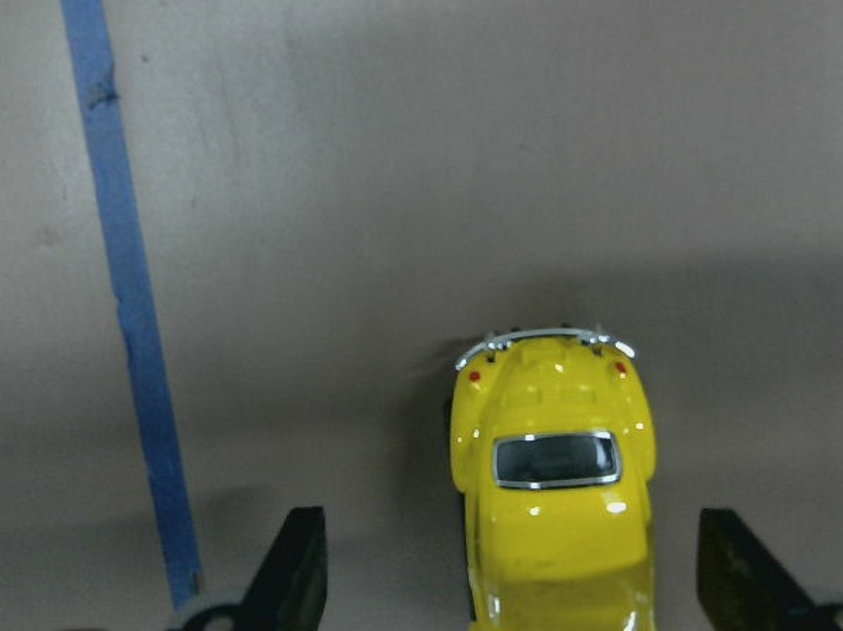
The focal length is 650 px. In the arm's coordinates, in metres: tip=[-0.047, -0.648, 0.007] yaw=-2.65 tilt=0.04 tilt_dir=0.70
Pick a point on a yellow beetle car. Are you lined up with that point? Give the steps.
Yellow beetle car: pixel (551, 425)
Spot straight below the gripper: (506, 529)
Offset right in the image ~ 0.008 m
Offset up in the image ~ 0.032 m
Image right, in the arm's axes = (cos(yaw), sin(yaw)) = (cos(-2.65), sin(-2.65)) = (-0.882, -0.472)
Image up, in the arm's axes = (-sin(yaw), cos(yaw)) = (0.472, -0.882)
Move = offset right * image right + offset up * image up = 0.008 * (-0.882, -0.472) + 0.032 * (0.472, -0.882) = (0.008, -0.032) m
Target = tip + move = (-0.047, -0.648) + (0.008, -0.032) = (-0.039, -0.680) m
Distance to move = sqrt(0.008**2 + (-0.032)**2) = 0.033 m
Lined up (within 0.02 m)? 0.033 >= 0.02, so no
